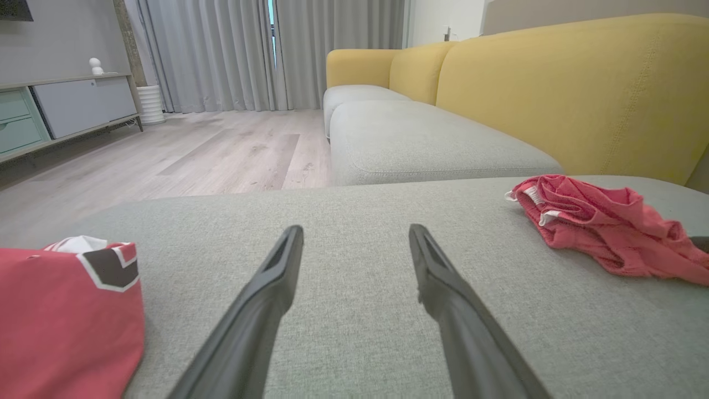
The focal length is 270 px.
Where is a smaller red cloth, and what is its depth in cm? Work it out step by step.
Pixel: (604, 233)
Opposite edges: (597, 262), (629, 188)
Size in the image = sqrt((629 - 597)**2 + (262 - 188)**2) = 81 px
True size ~ 7.1 cm
Distance from the camera = focal length * true size / size in the image = 270 * 7.1 / 81 = 23.7 cm
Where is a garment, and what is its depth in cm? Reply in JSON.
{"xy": [61, 321], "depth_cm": 13.6}
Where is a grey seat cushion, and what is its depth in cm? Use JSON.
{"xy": [360, 354], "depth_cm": 17.6}
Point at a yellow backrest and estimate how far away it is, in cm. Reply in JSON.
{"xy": [565, 88], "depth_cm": 70.2}
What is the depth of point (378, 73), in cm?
253.0
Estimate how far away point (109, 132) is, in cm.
237.7
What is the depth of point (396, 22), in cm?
312.0
